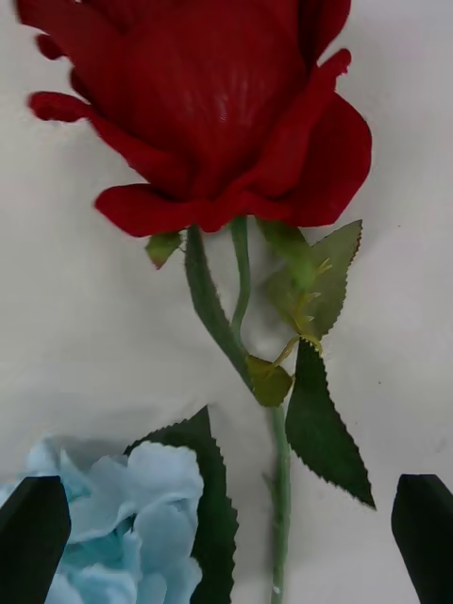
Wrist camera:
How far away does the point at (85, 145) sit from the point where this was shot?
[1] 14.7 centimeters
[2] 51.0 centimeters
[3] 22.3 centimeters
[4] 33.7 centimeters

[1]

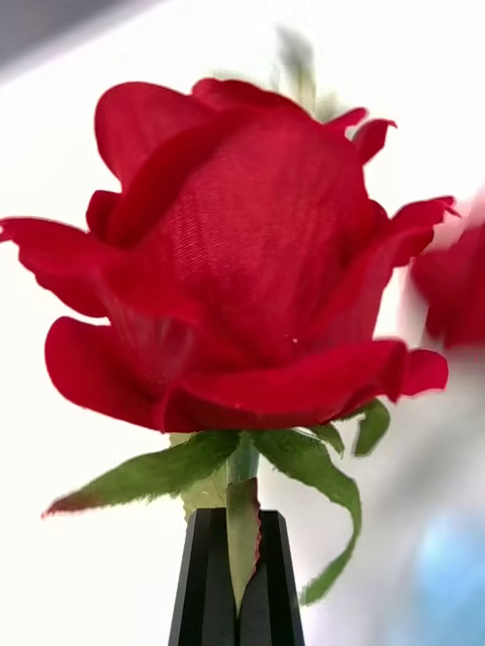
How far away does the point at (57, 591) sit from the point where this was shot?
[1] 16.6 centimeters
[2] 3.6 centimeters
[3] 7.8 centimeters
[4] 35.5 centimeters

[1]

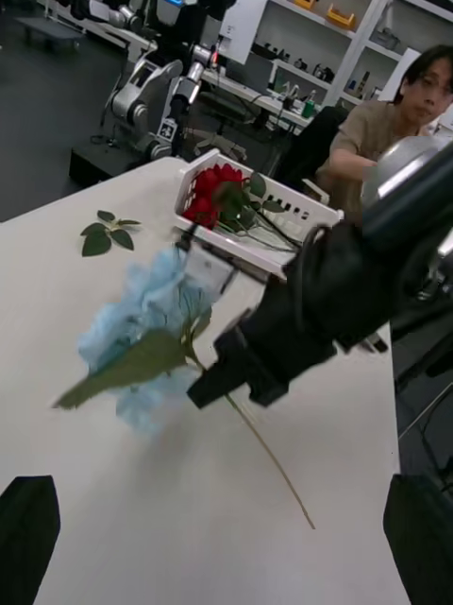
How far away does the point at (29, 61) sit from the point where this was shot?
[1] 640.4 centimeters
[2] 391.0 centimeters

[2]

